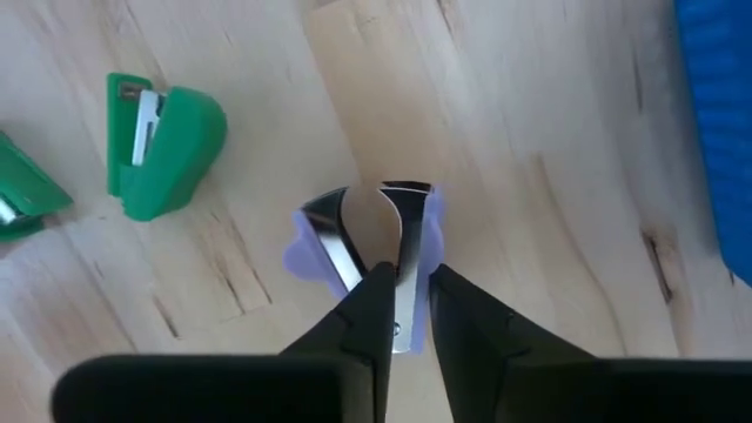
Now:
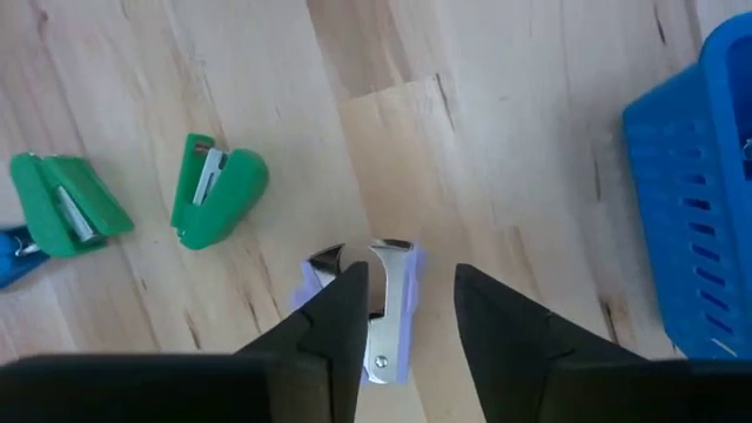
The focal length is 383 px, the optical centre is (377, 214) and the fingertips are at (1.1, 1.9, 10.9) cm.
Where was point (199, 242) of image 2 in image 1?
[146, 211]
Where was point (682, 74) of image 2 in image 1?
out of view
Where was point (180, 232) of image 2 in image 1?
[123, 201]
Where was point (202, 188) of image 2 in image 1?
[141, 144]
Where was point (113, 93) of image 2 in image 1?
[9, 33]
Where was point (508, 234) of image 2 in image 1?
[528, 164]
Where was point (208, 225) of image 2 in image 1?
[154, 188]
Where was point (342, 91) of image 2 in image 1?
[305, 0]
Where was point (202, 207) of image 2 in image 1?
[144, 167]
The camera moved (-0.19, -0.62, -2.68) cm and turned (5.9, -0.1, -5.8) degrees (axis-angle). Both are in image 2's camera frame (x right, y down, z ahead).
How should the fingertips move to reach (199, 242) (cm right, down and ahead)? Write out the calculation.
Match in image 1: (146, 211)
Lens distortion: small
With the camera's turn undone = (146, 211) rotated by (-5.9, 0.1, 5.8) degrees = (146, 227)
Disparity in x = 146 - 199 = -53 px
Pixels from centre = 146 - 377 = -231 px
Depth = (focal length * move right - pixels from centre * move ahead) / disparity = (383 * (-0.19) - (-231) * (-2.68)) / (-53) = (-72.77 - 619.08) / (-53) = -691.85 / (-53) = 13.1 cm
Right of the camera = (x - centre x) * depth / focal length = (199 - 377) * 13.1 / 383 = -6.1 cm
Down from the camera = (y - centre y) * depth / focal length = (242 - 214) * 13.1 / 383 = 1.0 cm
From the fingertips = (right, down, depth) - fingertips = (-6.1, 1.0, 13.1) - (1.1, 1.9, 10.9) = (-7.2, -0.9, 2.2) cm
Between the fingers? no
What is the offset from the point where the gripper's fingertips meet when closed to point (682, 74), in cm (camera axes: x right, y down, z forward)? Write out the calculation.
Match in image 1: out of view, so can't triangulate
Depth: about 9.4 cm
Right of the camera: about 7.6 cm
Down from the camera: about -3.5 cm
From the fingertips = (right, down, depth) - fingertips = (7.6, -3.5, 9.4) - (1.1, 1.9, 10.9) = (6.5, -5.4, -1.5) cm
Between the fingers? no
